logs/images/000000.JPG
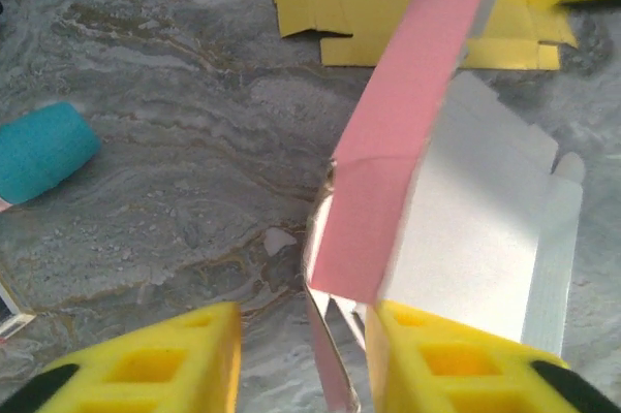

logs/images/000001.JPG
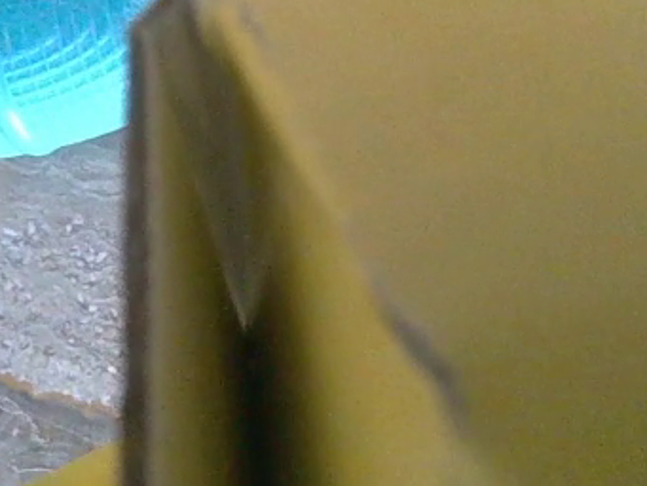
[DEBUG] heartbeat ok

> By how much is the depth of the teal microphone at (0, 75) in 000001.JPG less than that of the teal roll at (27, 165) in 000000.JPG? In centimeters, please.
5.2 cm.
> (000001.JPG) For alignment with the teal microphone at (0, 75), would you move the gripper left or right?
Left.
